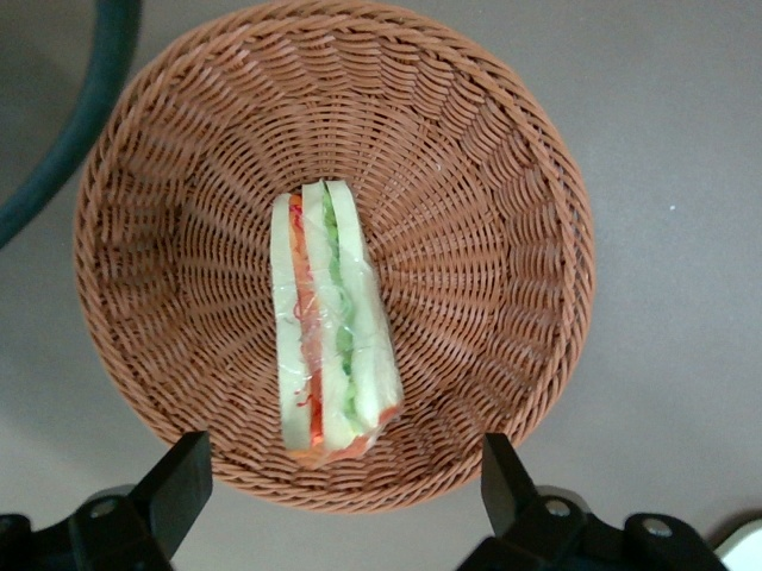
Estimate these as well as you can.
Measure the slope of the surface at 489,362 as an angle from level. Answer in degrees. 61 deg
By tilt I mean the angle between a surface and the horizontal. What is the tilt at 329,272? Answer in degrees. 46 deg
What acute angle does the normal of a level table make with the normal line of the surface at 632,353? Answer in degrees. 0 deg
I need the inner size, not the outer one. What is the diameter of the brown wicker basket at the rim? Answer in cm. 27 centimeters
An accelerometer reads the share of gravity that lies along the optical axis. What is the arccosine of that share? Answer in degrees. 14 deg
